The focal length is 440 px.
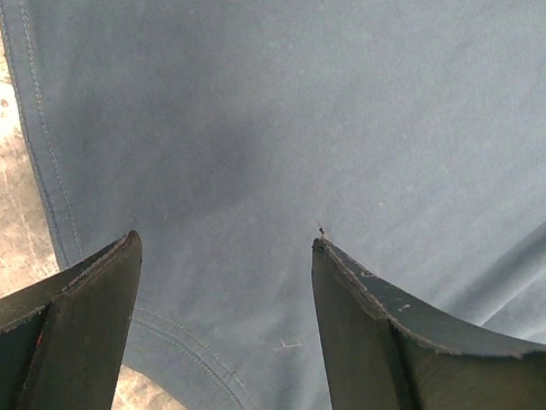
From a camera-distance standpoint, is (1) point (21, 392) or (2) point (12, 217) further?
(2) point (12, 217)

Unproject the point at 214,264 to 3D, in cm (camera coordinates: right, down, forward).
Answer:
(-2.9, 2.9, 21.1)

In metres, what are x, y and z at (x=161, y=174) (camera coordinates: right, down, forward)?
(-0.049, -0.013, 0.190)

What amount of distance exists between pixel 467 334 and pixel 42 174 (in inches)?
6.34

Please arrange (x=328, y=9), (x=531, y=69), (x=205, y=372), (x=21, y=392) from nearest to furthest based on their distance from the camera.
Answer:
(x=21, y=392) < (x=328, y=9) < (x=205, y=372) < (x=531, y=69)

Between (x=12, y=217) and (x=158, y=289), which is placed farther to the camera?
(x=158, y=289)

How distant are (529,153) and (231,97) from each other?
0.189 m

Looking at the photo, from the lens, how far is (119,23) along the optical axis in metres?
0.167

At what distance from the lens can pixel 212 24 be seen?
0.595 feet

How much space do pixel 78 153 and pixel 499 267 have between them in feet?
0.841

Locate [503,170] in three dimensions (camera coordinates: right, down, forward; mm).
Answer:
(135, -21, 266)

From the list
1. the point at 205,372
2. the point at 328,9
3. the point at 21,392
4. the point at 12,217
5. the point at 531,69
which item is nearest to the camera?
the point at 21,392

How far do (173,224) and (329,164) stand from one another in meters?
0.082

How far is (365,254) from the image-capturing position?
9.60 inches

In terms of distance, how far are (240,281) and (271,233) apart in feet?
0.093

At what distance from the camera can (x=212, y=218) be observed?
204 millimetres

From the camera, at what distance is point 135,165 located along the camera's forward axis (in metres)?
0.184

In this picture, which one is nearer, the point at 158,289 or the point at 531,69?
the point at 158,289

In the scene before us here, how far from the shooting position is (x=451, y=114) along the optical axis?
0.241m

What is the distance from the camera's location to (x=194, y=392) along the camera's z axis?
0.226 m

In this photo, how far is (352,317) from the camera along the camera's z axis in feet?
0.324

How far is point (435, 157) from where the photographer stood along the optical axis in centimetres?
24.4

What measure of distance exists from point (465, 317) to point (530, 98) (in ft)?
0.451
